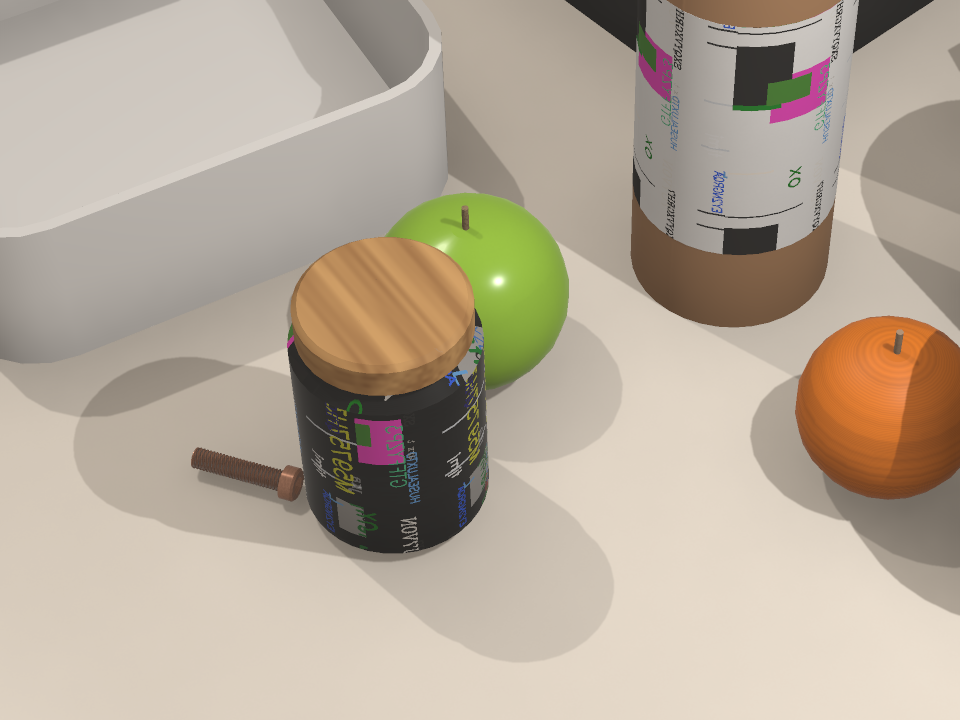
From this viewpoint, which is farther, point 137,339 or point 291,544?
point 137,339

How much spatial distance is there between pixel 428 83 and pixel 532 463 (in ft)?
0.497

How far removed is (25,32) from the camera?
3.443 feet

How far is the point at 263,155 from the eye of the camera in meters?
0.909

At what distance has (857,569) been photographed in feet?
2.824

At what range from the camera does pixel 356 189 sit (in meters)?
0.946

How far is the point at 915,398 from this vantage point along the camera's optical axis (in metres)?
0.838

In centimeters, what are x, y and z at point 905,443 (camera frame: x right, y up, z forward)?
(14.4, -2.8, 83.9)

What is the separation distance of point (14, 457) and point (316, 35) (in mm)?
244

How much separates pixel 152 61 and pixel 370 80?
93 mm

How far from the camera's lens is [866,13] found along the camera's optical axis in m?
1.020

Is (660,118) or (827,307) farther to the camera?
(827,307)

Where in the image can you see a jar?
[389, 394]

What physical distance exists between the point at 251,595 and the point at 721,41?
249 millimetres

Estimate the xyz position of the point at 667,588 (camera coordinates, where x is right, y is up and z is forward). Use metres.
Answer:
(0.065, -0.079, 0.858)

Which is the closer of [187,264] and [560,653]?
[560,653]

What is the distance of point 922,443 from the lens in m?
0.840

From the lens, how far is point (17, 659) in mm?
845
